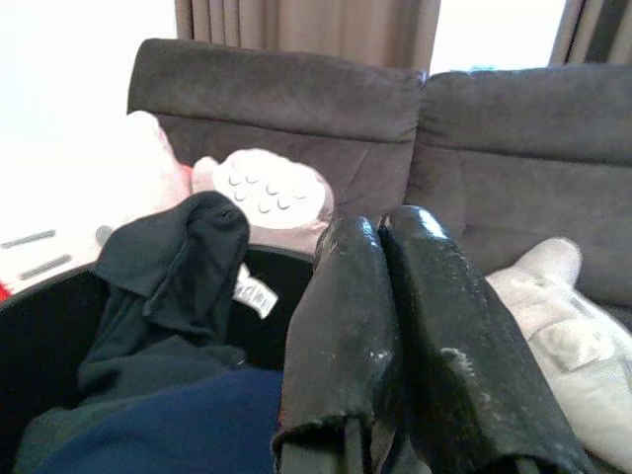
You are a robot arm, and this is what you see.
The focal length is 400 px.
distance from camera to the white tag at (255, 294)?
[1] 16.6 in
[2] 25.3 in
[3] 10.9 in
1
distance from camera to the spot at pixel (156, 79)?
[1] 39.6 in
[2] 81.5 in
1
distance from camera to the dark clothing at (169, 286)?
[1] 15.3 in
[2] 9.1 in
1
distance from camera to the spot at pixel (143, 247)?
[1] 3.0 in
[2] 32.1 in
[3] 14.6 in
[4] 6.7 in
3
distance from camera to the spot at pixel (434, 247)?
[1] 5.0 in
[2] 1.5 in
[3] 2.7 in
3
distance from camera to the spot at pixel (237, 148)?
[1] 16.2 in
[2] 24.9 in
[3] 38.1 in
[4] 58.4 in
3
